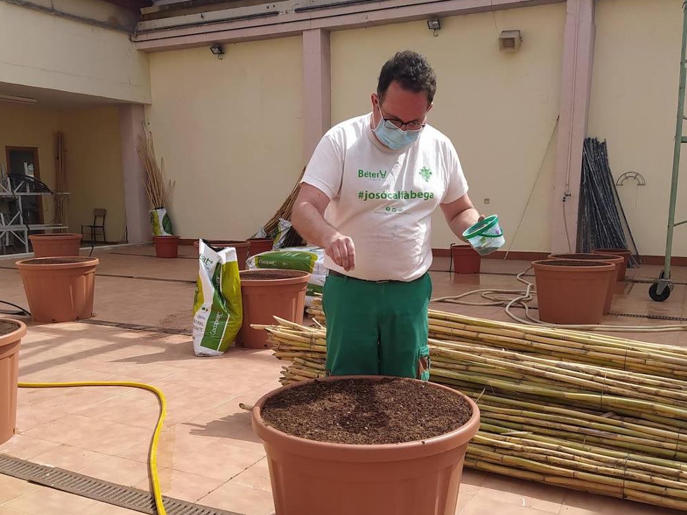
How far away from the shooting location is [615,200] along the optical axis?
7673 millimetres

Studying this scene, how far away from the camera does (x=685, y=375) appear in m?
2.18

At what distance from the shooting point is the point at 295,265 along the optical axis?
16.1ft

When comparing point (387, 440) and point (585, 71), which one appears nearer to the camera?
point (387, 440)

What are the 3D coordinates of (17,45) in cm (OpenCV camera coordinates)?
(-484, -314, 860)

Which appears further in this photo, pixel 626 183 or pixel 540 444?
pixel 626 183

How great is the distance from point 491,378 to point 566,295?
2.25 metres

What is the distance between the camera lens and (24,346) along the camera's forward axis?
3985mm

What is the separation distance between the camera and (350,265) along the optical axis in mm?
1439

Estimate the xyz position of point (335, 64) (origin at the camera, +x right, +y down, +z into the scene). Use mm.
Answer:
(-127, -3105, 9237)

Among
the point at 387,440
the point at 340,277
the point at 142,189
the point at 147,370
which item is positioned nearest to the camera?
the point at 387,440

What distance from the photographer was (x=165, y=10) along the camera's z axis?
34.4 ft

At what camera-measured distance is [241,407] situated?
2.66 metres

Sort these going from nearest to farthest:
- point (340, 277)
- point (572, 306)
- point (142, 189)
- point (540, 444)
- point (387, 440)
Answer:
point (387, 440) → point (340, 277) → point (540, 444) → point (572, 306) → point (142, 189)

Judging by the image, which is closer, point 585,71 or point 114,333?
point 114,333

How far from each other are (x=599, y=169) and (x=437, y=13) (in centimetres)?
316

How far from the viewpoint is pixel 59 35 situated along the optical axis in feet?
30.0

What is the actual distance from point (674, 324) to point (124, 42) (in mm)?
9752

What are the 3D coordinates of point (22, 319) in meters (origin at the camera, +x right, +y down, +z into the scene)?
(-2.68, 0.52, 4.84)

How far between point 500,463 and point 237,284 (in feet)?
7.10

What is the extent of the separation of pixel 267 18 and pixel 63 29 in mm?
3235

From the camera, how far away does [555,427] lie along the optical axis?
215 centimetres

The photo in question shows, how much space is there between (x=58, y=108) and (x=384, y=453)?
12.4m
